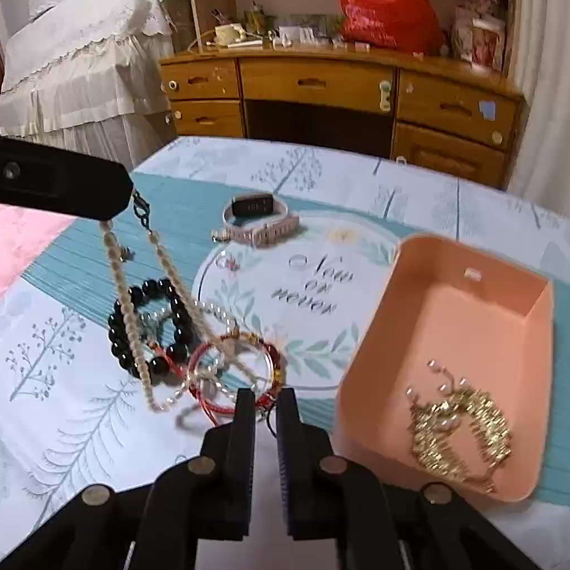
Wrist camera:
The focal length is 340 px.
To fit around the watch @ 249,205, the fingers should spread 7.7 cm.
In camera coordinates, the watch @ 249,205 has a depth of 34.1 cm.
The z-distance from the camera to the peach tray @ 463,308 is 24.9 cm.
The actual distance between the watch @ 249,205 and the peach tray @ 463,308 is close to 22.8 cm.
